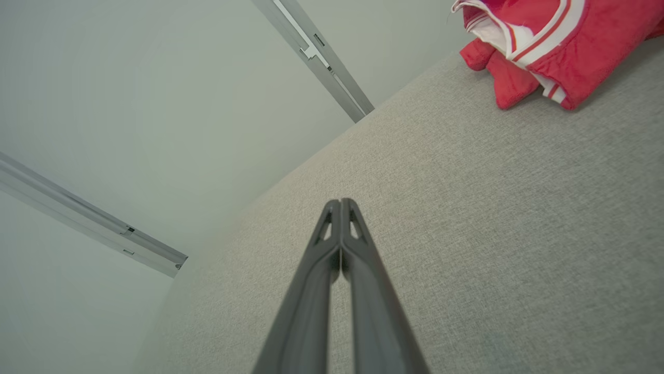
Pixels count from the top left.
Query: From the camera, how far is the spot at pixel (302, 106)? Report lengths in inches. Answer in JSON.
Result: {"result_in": 29.8}
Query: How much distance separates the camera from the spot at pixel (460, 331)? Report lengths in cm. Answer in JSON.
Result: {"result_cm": 16.3}
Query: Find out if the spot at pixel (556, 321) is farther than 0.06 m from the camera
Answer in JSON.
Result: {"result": true}
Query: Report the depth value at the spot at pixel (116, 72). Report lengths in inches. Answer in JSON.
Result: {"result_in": 26.5}
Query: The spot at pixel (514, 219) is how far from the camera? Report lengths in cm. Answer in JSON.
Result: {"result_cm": 17.8}
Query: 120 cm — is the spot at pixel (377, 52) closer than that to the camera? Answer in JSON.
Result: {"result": true}
